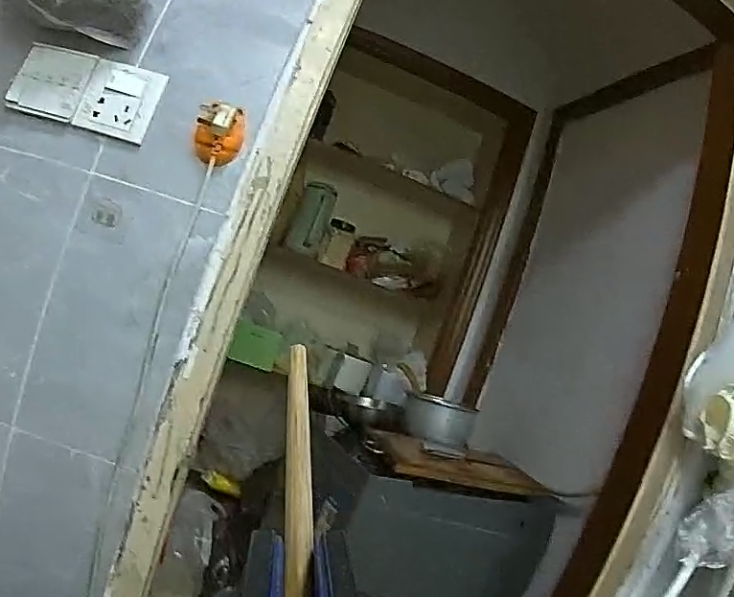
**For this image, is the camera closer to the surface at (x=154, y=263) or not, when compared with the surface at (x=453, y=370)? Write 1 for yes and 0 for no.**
1

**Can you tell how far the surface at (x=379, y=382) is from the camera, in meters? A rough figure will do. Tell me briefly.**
About 1.9 m.

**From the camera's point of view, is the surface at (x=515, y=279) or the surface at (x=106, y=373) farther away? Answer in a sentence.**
The surface at (x=515, y=279) sits farther back.

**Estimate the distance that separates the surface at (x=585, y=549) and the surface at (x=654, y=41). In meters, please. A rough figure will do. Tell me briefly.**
Best guess: 1.4 m.

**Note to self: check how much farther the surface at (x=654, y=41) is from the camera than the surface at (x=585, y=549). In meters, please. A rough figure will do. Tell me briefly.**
About 0.6 m further away.

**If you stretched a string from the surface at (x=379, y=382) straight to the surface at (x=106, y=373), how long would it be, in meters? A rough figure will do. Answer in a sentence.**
They're about 1.4 m apart.

